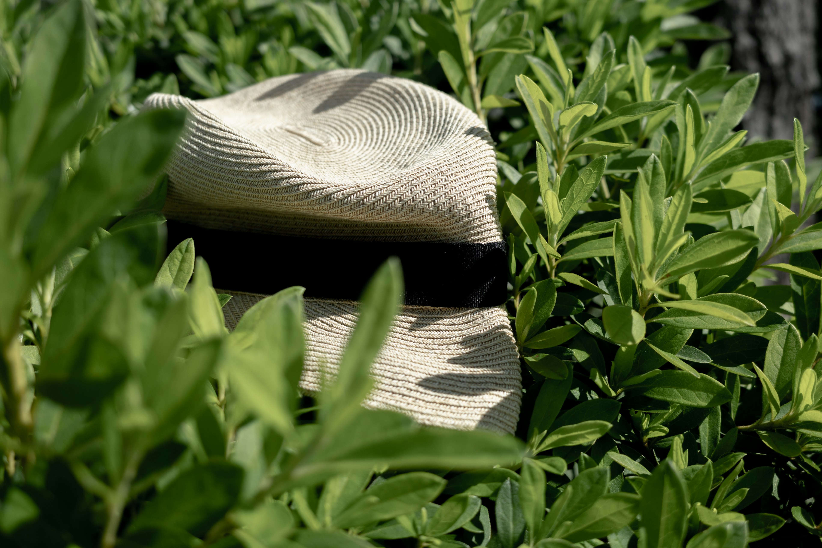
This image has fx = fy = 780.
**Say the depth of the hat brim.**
15.5 inches

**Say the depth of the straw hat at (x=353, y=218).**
15.9 inches

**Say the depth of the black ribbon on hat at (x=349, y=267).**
16.4 inches

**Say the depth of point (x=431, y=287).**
16.2 inches

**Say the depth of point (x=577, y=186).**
15.7 inches

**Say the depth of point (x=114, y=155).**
10.1 inches

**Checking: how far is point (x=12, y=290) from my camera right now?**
9.4 inches

